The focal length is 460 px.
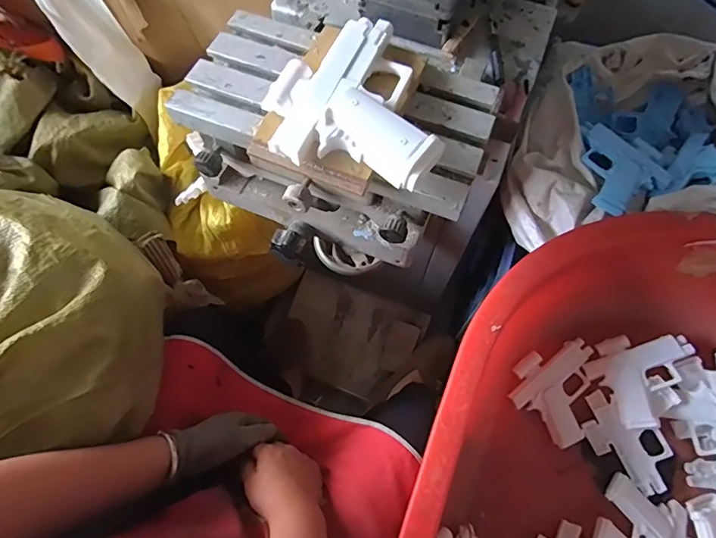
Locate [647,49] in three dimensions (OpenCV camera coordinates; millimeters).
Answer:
(430, -325, 679)

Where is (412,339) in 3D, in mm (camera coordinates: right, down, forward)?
(125, 159, 1041)

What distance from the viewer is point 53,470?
401 mm

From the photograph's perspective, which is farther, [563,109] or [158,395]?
[563,109]

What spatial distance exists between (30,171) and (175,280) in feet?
0.90

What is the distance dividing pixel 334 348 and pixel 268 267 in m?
0.25

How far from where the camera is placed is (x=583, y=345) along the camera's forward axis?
0.68 meters

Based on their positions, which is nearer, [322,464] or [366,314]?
[322,464]

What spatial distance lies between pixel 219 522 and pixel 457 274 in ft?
2.80

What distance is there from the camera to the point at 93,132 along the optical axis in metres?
0.76

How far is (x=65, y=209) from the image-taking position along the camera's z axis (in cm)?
61.7

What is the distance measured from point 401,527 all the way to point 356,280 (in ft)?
2.22

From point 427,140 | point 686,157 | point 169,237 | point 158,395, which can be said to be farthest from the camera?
point 169,237

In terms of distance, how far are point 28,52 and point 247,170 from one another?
2.169ft

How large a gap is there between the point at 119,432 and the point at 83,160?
514 millimetres

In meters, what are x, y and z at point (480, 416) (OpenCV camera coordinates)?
(0.175, 0.209, 0.651)

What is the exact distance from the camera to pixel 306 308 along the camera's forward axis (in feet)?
3.61

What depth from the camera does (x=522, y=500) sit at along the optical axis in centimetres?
62.6

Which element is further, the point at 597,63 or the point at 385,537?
the point at 597,63

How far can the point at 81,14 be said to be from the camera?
0.68 m

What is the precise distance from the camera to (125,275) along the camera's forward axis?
547 millimetres

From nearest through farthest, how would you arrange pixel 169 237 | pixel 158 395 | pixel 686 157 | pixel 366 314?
pixel 158 395
pixel 686 157
pixel 169 237
pixel 366 314

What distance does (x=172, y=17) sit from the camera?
0.70 meters
